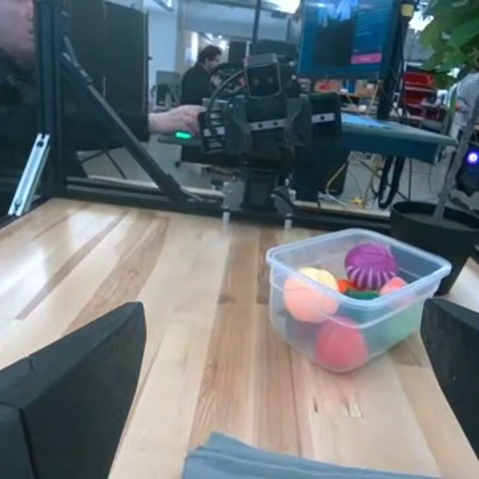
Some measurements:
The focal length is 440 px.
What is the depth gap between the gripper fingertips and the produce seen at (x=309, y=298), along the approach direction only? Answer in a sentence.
Measured along the approach axis, the fingertips are short of the produce seen at (x=309, y=298) by 236 mm.
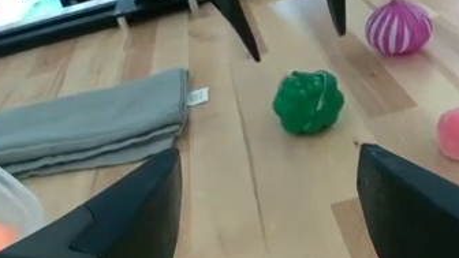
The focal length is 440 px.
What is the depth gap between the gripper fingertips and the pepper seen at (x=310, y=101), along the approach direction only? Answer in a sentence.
Measured along the approach axis, the fingertips are short of the pepper seen at (x=310, y=101) by 200 mm.
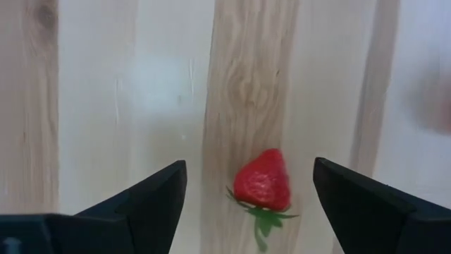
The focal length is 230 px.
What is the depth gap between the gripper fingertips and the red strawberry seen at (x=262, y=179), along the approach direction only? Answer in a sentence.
Measured along the approach axis, the fingertips are short of the red strawberry seen at (x=262, y=179) by 8 mm.
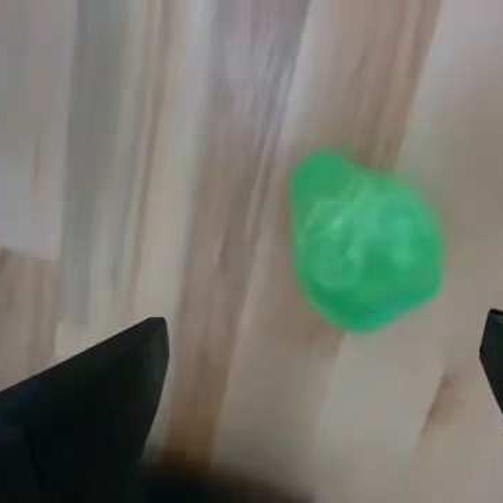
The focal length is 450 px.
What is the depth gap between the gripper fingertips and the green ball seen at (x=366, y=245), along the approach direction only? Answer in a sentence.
Measured along the approach axis, the fingertips are short of the green ball seen at (x=366, y=245) by 31 mm.
